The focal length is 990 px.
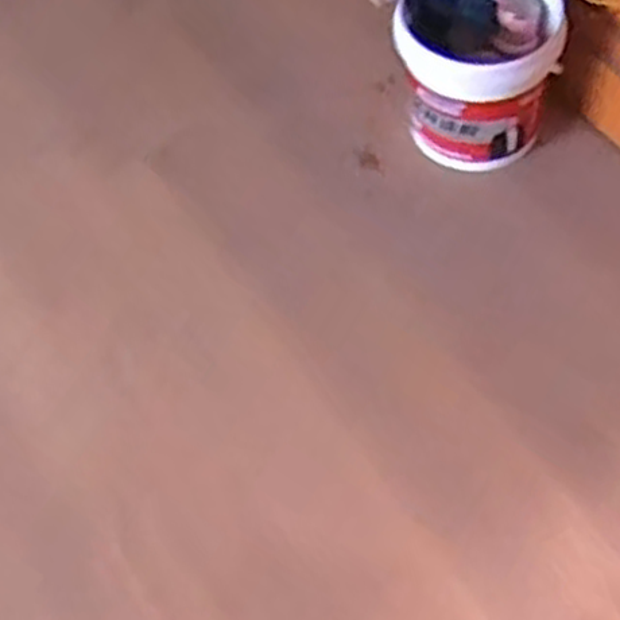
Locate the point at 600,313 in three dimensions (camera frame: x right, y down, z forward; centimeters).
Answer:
(46.2, 0.6, 153.0)

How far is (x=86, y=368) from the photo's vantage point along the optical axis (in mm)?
1546

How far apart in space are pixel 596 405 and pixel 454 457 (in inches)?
9.37

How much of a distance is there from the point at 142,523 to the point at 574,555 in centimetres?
60.2

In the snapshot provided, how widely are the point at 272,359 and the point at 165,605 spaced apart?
15.58 inches

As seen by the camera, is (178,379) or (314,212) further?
(314,212)

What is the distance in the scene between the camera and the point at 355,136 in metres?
1.758

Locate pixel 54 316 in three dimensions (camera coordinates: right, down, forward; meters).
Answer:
(-0.396, 0.009, 1.603)

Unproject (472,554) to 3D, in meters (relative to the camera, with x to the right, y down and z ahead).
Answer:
(0.227, 0.340, 1.365)

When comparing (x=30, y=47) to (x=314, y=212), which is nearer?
(x=314, y=212)

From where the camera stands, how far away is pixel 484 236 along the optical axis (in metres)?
1.617

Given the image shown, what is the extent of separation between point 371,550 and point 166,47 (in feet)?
3.381

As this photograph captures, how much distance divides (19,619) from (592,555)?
772 millimetres

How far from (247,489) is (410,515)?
0.763 feet

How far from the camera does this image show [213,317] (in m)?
1.595

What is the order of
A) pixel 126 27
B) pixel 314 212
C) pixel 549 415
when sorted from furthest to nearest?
1. pixel 126 27
2. pixel 314 212
3. pixel 549 415

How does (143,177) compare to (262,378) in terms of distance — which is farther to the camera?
(143,177)

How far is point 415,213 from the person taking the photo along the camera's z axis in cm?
166.8

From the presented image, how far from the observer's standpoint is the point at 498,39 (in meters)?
1.624

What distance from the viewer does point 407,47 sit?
1542 millimetres

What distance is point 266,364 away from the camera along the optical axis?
1.540 meters

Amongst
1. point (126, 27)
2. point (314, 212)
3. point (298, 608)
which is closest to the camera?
point (298, 608)

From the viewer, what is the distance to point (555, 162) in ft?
5.459
